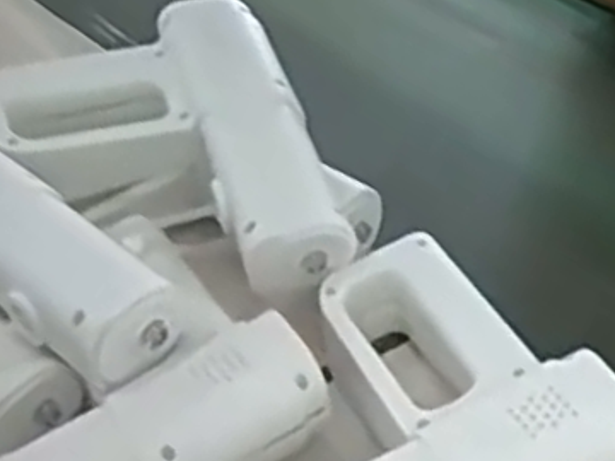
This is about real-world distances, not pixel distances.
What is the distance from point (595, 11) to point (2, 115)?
0.606 meters

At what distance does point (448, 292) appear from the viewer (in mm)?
609

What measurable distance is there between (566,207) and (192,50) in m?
0.278

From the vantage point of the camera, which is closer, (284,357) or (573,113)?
(284,357)

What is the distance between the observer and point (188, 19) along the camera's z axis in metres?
0.737

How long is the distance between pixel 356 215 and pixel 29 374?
219 millimetres

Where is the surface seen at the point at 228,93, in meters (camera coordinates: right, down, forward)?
(-0.049, -0.085, 0.698)

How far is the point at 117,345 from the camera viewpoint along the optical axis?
0.568m

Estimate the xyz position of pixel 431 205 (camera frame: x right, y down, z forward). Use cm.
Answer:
(8.2, -1.6, 75.4)

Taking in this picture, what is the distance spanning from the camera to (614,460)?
20.98 inches

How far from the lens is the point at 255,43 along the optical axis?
721 millimetres

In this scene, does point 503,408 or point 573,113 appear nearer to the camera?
point 503,408

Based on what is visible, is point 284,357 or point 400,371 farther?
point 400,371

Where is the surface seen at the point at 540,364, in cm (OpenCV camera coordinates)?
(11.9, 6.8, 57.5)

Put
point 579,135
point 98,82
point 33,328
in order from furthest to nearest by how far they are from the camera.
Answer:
point 579,135 > point 98,82 > point 33,328

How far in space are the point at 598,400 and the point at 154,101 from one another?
1.147ft

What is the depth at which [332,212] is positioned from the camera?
0.628m

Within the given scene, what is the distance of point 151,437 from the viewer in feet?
1.768

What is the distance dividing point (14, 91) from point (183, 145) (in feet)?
0.361

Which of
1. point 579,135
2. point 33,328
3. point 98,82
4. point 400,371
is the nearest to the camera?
point 33,328

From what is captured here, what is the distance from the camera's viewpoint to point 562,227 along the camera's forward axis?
0.764 m

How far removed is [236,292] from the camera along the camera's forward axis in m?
0.737

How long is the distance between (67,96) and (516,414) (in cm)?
34.5
